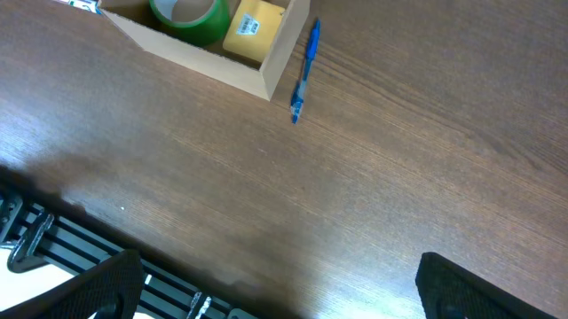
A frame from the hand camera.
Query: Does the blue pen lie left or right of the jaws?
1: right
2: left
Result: 1
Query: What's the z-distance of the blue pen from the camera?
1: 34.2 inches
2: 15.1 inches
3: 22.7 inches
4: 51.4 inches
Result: 2
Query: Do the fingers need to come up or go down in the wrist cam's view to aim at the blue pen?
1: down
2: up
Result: 2
